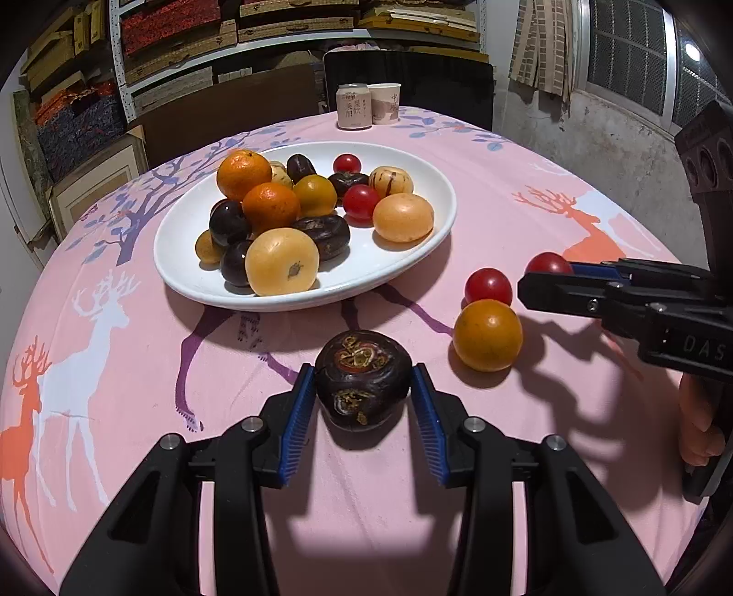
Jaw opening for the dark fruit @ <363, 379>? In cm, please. 4.1 cm.
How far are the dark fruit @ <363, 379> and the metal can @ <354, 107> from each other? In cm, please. 49.2 cm.
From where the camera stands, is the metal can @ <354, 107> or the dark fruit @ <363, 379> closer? The dark fruit.
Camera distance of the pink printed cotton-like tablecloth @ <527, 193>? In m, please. 0.278 m.
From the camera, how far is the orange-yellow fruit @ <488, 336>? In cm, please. 12.2 cm.
